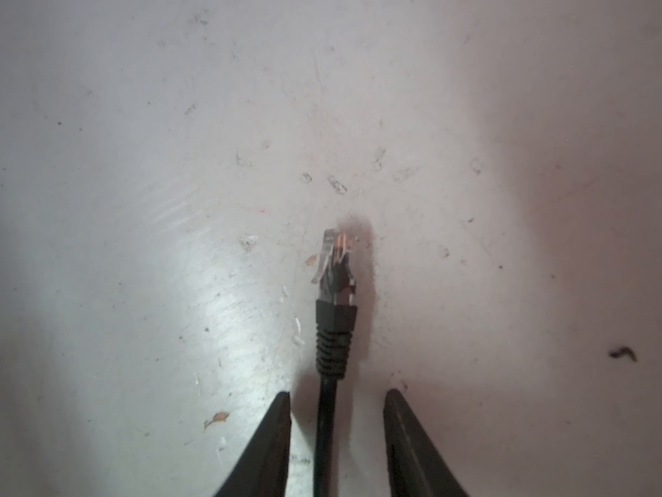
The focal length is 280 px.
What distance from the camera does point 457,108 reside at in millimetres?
94

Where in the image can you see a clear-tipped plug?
(335, 262)

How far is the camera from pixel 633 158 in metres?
0.088

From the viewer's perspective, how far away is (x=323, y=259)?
10.0 centimetres

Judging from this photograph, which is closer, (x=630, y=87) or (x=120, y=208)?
(x=630, y=87)

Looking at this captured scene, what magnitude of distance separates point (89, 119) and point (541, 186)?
6.73 inches

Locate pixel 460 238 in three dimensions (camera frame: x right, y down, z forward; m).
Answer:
(0.044, -0.003, 0.094)

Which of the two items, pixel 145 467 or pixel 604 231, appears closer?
pixel 604 231

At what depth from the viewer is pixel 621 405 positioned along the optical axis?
8.8cm

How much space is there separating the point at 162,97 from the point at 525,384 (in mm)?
163

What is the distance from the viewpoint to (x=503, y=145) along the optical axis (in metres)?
0.093

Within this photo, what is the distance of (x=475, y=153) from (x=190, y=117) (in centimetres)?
10.5

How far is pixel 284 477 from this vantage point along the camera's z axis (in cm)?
8.5

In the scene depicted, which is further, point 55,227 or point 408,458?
point 55,227

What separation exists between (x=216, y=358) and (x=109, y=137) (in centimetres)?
9.3

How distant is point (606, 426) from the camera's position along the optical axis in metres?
0.088

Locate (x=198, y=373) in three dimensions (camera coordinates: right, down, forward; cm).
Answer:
(-5.0, 4.5, 10.7)

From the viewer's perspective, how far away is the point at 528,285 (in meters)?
0.091
